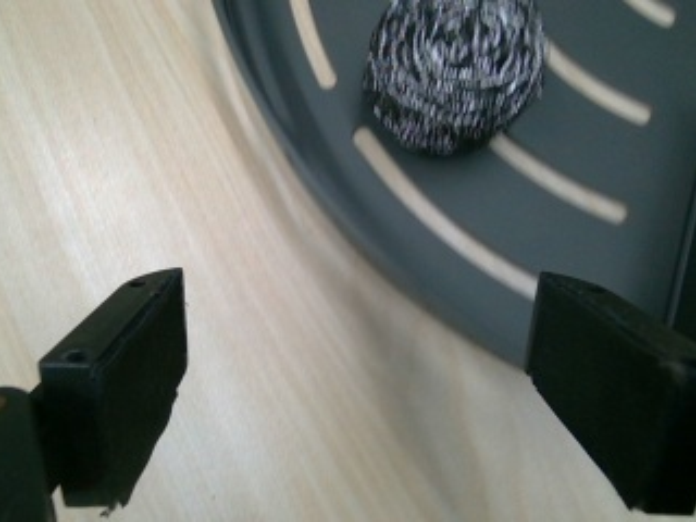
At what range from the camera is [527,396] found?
0.608 ft

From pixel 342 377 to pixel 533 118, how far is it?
127mm

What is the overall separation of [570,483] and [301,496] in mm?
101

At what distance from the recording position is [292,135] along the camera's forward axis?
18.9 cm

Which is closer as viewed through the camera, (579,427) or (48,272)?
(579,427)

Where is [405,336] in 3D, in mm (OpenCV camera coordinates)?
(22, 29, 187)

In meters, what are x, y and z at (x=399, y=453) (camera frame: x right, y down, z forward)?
(0.019, 0.074, 0.183)

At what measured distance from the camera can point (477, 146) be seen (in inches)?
7.30

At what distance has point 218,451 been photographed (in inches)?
7.17

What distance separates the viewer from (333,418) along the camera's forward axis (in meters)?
0.184

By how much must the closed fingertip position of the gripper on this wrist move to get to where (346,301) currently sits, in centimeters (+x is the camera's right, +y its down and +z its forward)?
(0.0, 0.9, 7.5)

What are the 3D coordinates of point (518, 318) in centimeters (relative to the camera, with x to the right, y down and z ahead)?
(6.5, 2.2, 18.7)

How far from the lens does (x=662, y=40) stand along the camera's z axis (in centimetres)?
19.6

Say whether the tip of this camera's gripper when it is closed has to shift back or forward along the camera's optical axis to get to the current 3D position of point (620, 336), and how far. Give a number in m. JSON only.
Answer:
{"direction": "back", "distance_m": 0.036}

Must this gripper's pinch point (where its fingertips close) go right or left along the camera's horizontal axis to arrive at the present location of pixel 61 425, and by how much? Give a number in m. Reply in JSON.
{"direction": "left", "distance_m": 0.039}

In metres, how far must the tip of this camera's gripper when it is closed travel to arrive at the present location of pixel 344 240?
0.078

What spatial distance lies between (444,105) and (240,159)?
3.28 inches

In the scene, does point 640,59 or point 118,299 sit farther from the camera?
point 640,59

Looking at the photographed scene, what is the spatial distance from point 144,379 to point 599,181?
0.182 m

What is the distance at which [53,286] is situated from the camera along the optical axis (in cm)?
18.6

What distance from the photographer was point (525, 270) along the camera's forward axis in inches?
7.41

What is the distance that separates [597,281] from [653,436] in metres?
0.130

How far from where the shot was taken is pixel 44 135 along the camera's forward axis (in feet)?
0.625

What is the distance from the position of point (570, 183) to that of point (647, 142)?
0.034m
